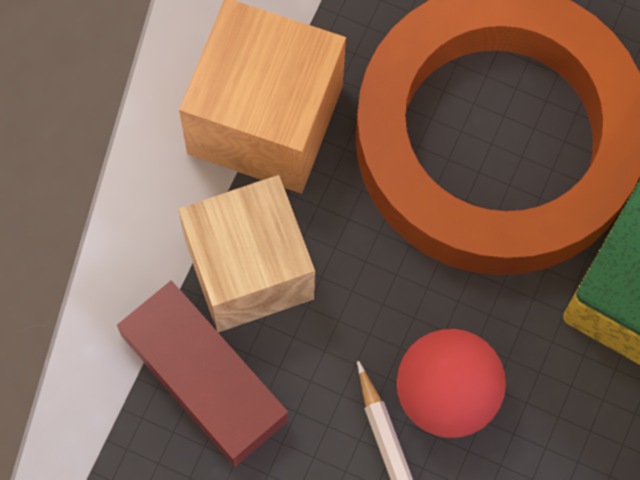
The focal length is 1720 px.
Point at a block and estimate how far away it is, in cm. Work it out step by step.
Location: (203, 373)
Opposite edges: (143, 303), (263, 441)
Apparent size = √((263 − 143)² + (441 − 303)²) = 183 px
Actual size ≈ 6.8 cm
Distance = focal length × actual size ÷ apparent size = 1720 × 6.8 ÷ 183 = 63.9 cm
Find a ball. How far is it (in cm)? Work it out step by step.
Location: (451, 383)
Opposite edges: (413, 345), (489, 421)
Apparent size = √((489 − 413)² + (421 − 345)²) = 107 px
Actual size ≈ 3.9 cm
Distance = focal length × actual size ÷ apparent size = 1720 × 3.9 ÷ 107 = 62.7 cm
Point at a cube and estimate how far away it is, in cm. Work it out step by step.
Location: (248, 253)
Opposite edges: (196, 271), (300, 235)
Apparent size = √((300 − 196)² + (271 − 235)²) = 110 px
Actual size ≈ 4.0 cm
Distance = focal length × actual size ÷ apparent size = 1720 × 4.0 ÷ 110 = 62.5 cm
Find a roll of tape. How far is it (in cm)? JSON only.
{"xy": [464, 223], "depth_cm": 64.5}
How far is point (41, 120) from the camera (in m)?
1.54
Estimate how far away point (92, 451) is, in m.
0.64
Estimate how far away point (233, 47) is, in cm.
63.9
